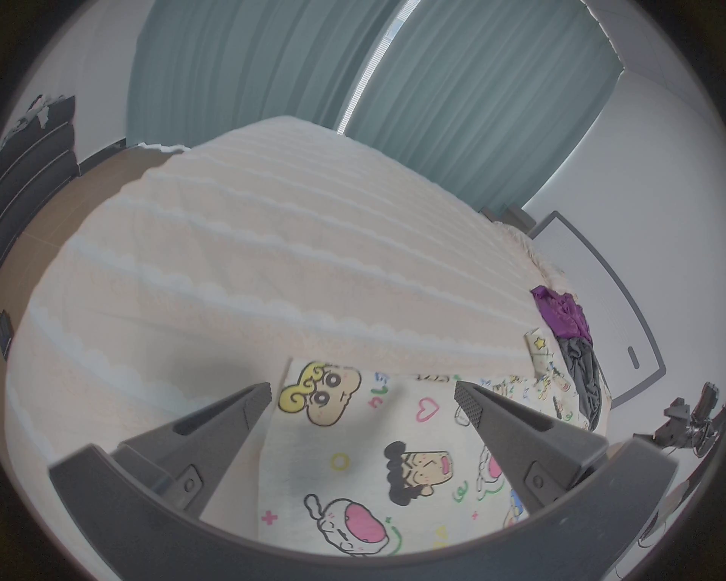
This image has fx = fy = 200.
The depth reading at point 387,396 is 12.8 centimeters.
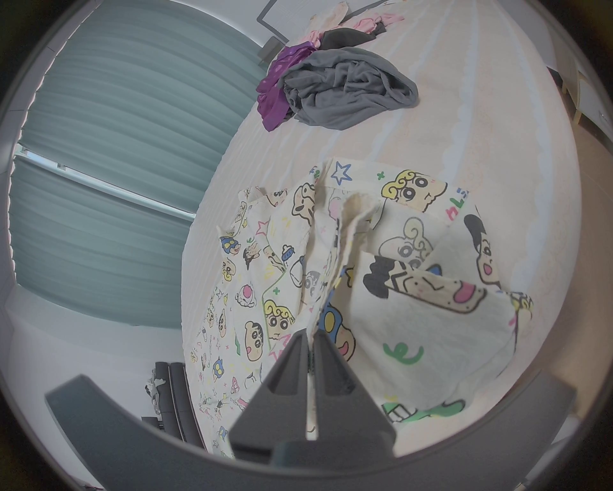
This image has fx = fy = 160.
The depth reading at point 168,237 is 131.3 centimeters.
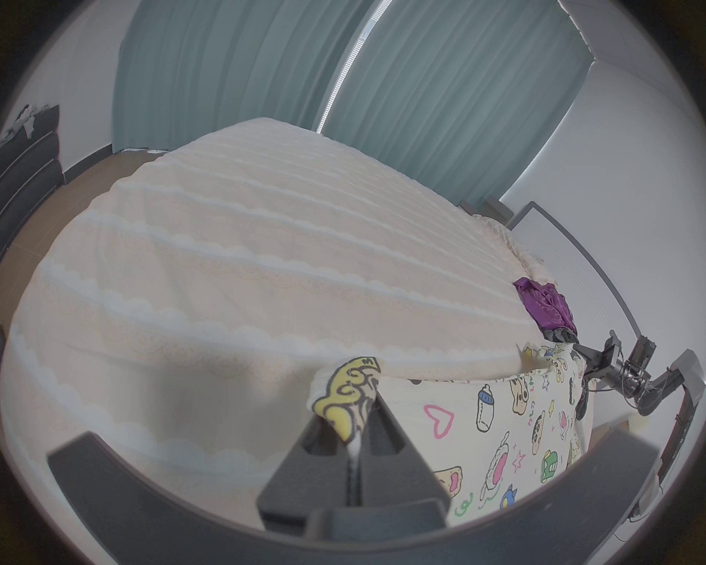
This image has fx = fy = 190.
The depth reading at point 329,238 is 22.9 centimeters.
